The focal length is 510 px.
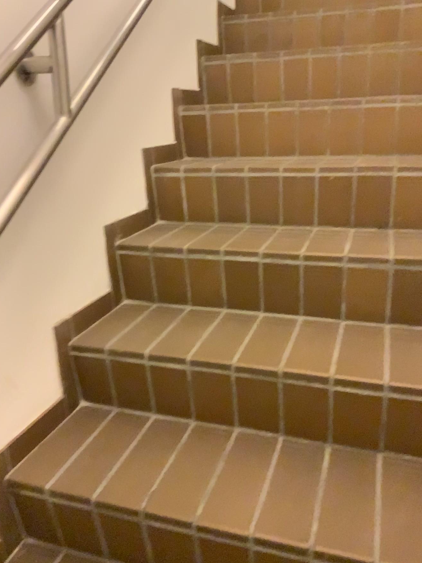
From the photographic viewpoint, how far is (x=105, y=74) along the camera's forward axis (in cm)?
135

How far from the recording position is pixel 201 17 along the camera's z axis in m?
2.03

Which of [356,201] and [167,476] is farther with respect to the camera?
[356,201]

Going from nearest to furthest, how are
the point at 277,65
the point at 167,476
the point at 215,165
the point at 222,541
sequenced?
the point at 222,541 < the point at 167,476 < the point at 215,165 < the point at 277,65

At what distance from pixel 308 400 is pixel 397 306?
0.35 meters

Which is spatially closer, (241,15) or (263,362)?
(263,362)

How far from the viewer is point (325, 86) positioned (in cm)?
189

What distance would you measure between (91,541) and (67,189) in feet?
2.58

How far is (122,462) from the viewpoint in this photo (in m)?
1.10

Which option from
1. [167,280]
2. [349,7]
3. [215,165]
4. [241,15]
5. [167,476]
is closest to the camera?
[167,476]

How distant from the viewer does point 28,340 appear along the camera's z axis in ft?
3.71

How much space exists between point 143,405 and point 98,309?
291 millimetres

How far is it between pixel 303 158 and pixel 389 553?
110 centimetres

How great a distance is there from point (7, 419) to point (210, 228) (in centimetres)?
78

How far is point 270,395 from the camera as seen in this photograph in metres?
1.14

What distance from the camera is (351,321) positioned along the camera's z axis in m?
1.31

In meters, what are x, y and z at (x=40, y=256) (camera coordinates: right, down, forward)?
(-0.38, -0.06, 1.15)

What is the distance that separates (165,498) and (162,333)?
41cm

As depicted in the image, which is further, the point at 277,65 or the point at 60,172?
the point at 277,65

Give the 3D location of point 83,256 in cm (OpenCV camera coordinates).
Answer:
(-33, -6, 132)

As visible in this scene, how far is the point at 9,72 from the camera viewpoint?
992mm

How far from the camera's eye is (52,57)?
105 cm

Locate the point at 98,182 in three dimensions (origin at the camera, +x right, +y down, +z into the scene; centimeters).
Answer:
(-30, -26, 136)
